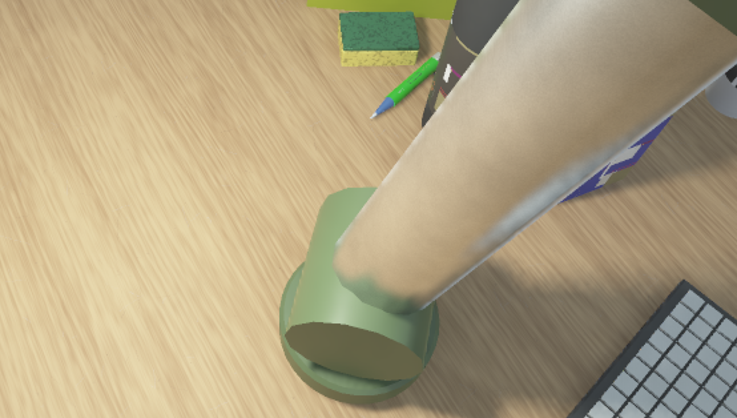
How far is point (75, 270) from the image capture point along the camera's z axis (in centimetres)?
65.6

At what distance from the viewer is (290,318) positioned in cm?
54.7

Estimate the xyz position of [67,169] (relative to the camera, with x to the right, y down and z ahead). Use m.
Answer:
(-0.309, -0.040, 0.709)

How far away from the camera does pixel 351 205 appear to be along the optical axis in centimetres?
56.2

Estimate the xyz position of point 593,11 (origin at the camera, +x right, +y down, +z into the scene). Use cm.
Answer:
(8.3, -7.3, 27.0)

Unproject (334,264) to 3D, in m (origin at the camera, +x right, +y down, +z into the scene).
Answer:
(-0.026, 0.041, 0.530)

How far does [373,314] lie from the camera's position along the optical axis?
51.1cm

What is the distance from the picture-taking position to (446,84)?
69.8 centimetres

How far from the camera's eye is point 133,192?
2.313 ft

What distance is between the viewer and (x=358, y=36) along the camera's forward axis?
31.53 inches

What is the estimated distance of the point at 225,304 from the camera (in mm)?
659

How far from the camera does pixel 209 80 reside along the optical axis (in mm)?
787
